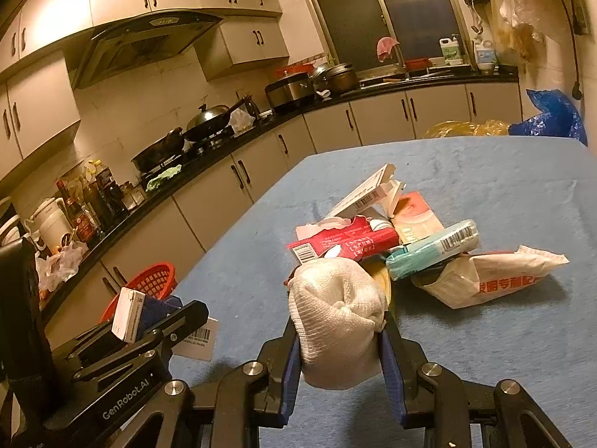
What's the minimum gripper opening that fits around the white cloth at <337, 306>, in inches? It's about 1.4 in across.
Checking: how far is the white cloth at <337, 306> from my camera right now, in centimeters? Depth: 10.3 cm.
